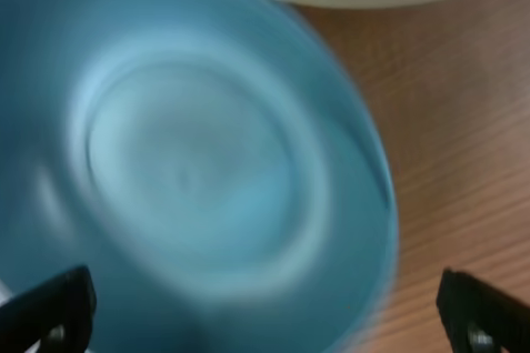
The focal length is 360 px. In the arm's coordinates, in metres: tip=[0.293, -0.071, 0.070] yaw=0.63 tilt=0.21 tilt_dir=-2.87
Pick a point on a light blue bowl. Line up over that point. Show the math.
Light blue bowl: at (157, 149)
Going straight down, the gripper lands at: (310, 167)
Error right in the image ≈ -0.079 m
Error up in the image ≈ 0.002 m
Image right, in the arm's axes = (cos(yaw), sin(yaw)) = (cos(0.63), sin(0.63)) = (0.808, 0.589)
Image up, in the arm's axes = (-sin(yaw), cos(yaw)) = (-0.589, 0.808)
Move = error right × image right + error up × image up = -0.079 × (0.808, 0.589) + 0.002 × (-0.589, 0.808) = (-0.065, -0.045) m
New position = tip + move = (0.293, -0.071) + (-0.065, -0.045) = (0.228, -0.116) m
Distance to move = √((-0.065)² + (-0.045)²) = 0.079 m
Lined up before moving (within 0.02 m)? 0.079 ≥ 0.02, so no
